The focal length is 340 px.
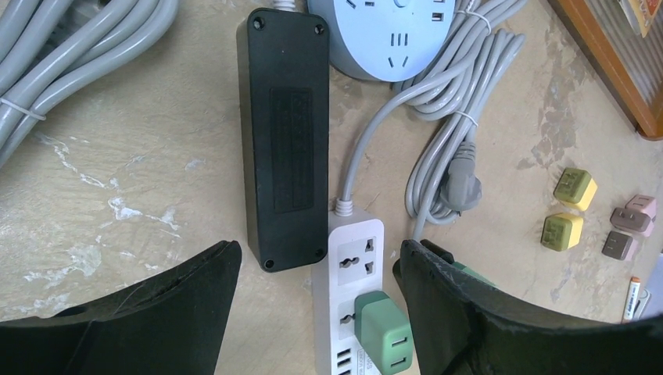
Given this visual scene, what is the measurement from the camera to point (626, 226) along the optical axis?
514 millimetres

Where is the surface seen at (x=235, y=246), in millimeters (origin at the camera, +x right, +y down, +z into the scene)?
(-43, 24, 143)

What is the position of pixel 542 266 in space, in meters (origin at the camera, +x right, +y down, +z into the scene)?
(0.282, 0.103, 0.457)

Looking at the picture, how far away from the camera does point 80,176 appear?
0.601ft

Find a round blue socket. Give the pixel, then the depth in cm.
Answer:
(387, 35), 21.7 cm

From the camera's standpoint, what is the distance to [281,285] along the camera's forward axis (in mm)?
263

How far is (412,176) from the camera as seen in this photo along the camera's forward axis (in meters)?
0.30

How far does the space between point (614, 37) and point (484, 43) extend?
0.24m

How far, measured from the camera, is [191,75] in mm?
198

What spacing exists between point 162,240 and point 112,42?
117mm

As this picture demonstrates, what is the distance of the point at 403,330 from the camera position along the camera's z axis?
22.7cm

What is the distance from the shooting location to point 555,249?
423 mm

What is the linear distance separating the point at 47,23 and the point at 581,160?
537 mm

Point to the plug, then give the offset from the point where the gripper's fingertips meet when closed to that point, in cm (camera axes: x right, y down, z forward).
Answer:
(385,336), offset (4.0, 7.2, 7.6)

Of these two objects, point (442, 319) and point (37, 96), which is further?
point (37, 96)

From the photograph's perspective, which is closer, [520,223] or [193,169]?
[193,169]

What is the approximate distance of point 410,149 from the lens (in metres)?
0.29

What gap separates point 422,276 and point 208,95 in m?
0.17

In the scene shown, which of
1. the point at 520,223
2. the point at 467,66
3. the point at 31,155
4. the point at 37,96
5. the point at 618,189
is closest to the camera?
the point at 37,96

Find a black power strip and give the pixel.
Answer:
(285, 133)
